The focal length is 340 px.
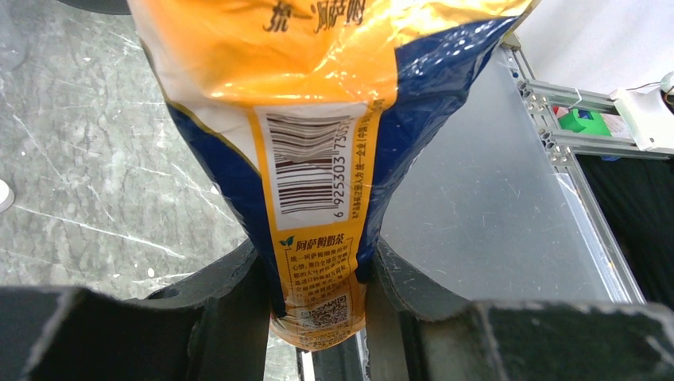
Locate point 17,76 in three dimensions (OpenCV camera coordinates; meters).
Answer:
(-0.339, -0.123, 0.361)

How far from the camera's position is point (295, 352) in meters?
0.34

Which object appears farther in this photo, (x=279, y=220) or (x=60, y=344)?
(x=279, y=220)

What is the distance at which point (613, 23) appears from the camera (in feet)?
4.14

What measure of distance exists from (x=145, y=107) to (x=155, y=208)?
128 mm

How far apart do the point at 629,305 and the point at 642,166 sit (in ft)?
3.34

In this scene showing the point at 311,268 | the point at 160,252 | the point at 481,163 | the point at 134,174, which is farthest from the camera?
the point at 481,163

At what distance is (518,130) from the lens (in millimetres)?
633

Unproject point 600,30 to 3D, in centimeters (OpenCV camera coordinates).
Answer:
(100.1, -61.5, 128.4)

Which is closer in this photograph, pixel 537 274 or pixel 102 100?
pixel 102 100

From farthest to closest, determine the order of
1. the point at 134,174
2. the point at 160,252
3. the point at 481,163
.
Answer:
the point at 481,163 > the point at 134,174 > the point at 160,252

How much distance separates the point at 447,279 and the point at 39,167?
0.47 meters

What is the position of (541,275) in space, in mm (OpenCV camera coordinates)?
(304, 122, 503)

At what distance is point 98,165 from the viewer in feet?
1.15

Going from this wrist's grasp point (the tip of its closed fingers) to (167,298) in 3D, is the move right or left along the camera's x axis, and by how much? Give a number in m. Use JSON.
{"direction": "left", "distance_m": 0.029}

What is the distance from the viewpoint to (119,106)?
38.6 centimetres

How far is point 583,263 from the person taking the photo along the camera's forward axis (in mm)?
547

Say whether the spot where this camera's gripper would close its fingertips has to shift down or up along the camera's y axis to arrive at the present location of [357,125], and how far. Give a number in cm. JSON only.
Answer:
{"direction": "up", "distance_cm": 2.9}

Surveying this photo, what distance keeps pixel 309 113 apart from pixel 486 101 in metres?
0.66

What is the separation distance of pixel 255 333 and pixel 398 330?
0.05m

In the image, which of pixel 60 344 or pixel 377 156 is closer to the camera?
pixel 60 344

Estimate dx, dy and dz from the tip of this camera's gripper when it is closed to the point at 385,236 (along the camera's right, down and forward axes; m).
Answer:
(0.069, 0.037, 0.284)

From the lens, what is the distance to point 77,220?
0.33 m

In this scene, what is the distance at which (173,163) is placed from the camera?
1.250 feet

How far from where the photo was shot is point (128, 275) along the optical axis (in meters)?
0.32

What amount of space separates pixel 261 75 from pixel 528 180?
24.80 inches

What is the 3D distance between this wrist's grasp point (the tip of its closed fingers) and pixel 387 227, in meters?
0.30
